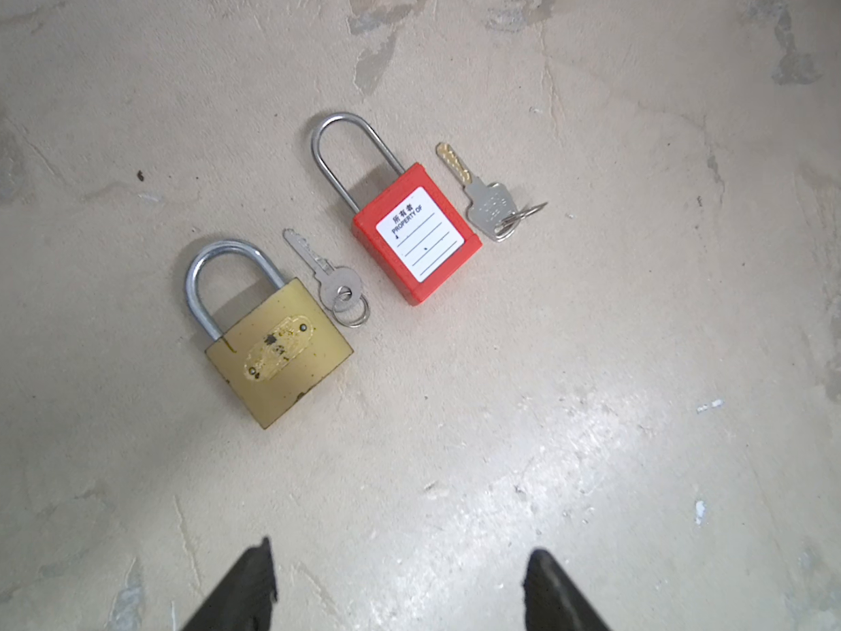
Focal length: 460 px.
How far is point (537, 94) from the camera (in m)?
0.235
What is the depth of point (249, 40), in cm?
21.3
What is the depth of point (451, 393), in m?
0.215
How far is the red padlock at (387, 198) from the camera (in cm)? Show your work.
Physical size ≈ 3.9 cm
Edge pixels: (353, 227), (424, 170)
Size in pixels = sqrt((424 - 353)^2 + (227 - 170)^2) = 91 px
Depth = focal length * physical size / size in pixels = 460 * 3.9 / 91 = 19.7 cm
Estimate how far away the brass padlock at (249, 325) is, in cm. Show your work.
Physical size ≈ 4.7 cm
Edge pixels: (208, 359), (303, 284)
Size in pixels = sqrt((303 - 208)^2 + (359 - 284)^2) = 121 px
Depth = focal length * physical size / size in pixels = 460 * 4.7 / 121 = 17.9 cm
